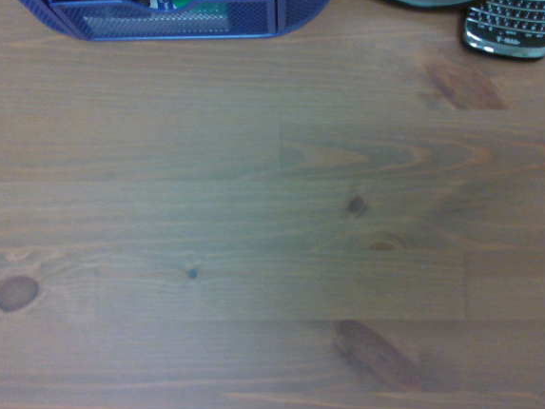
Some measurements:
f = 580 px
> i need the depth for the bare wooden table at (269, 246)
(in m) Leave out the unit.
0.38
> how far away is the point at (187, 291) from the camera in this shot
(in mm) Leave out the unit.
380
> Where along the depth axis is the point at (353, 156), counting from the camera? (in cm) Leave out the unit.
39
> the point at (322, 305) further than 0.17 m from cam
Yes.
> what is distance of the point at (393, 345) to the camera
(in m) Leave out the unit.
0.37
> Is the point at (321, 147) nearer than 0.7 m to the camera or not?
Yes.
